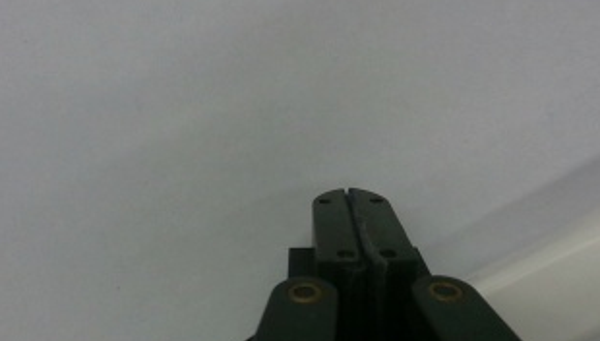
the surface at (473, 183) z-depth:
0.109 m
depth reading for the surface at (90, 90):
0.139 m
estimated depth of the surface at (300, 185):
0.118 m
